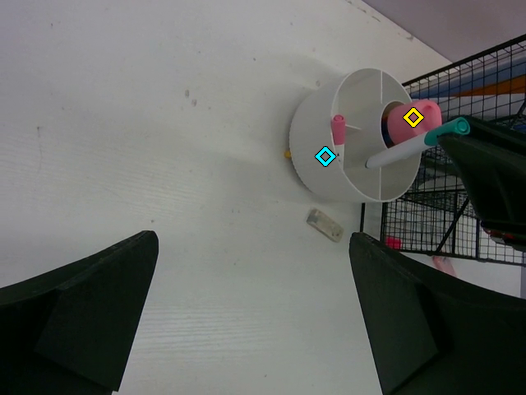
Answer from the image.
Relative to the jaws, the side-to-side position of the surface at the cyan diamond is 2.6 inches to the right.
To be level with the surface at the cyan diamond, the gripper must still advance 6.3 inches.
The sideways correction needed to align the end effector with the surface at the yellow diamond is 5.6 inches to the right.
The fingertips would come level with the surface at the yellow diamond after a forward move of 6.4 inches.
